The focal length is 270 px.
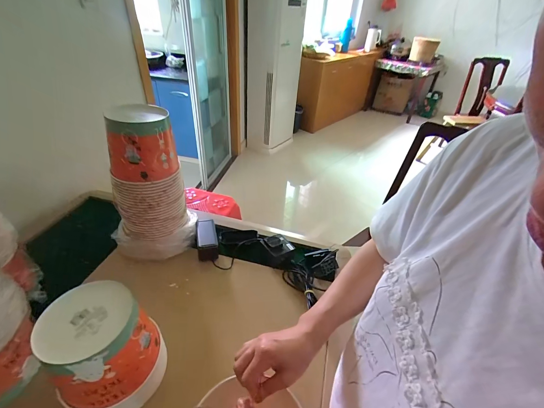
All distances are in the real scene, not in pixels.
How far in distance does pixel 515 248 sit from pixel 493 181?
71 mm

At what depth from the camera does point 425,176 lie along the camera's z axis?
1.087 ft

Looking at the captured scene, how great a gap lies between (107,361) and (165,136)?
17.36 inches

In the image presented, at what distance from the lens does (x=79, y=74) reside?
4.356 ft

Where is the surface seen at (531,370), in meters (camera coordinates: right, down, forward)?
(0.164, 0.106, 0.171)

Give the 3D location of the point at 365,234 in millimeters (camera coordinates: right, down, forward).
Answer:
(470, 153, 1354)

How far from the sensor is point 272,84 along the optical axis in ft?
8.413

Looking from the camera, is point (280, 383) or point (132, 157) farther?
point (132, 157)

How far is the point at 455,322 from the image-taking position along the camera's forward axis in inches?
9.06

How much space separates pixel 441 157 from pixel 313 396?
0.484 m

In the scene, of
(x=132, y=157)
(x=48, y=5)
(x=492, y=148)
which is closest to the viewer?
(x=492, y=148)

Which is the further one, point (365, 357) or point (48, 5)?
point (48, 5)

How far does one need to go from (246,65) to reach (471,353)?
2054 millimetres

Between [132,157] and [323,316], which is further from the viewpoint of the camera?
[132,157]

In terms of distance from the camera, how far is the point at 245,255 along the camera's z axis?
751mm

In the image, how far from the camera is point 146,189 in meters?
0.616

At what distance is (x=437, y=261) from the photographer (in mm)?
263

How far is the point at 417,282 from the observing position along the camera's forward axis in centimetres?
27.8

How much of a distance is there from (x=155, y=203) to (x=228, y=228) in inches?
9.72

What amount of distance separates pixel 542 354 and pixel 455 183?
162 millimetres

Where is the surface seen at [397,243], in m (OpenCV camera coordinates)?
(0.180, 0.057, 0.388)

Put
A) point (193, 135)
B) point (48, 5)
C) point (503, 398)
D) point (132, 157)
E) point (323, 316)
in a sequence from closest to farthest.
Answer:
point (503, 398) < point (323, 316) < point (132, 157) < point (48, 5) < point (193, 135)

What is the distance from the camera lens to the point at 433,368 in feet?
0.772
